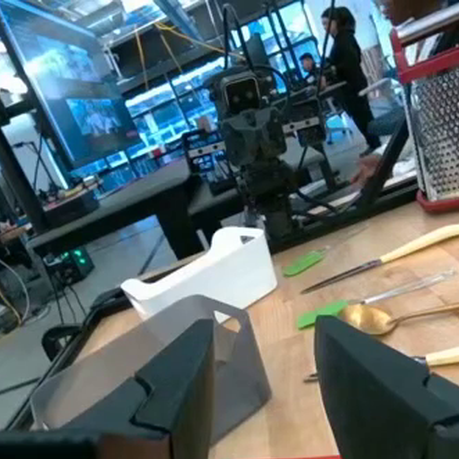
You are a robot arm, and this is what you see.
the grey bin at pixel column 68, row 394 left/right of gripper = left
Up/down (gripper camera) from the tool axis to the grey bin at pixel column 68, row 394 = down
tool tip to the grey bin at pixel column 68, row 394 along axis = 27.0 cm
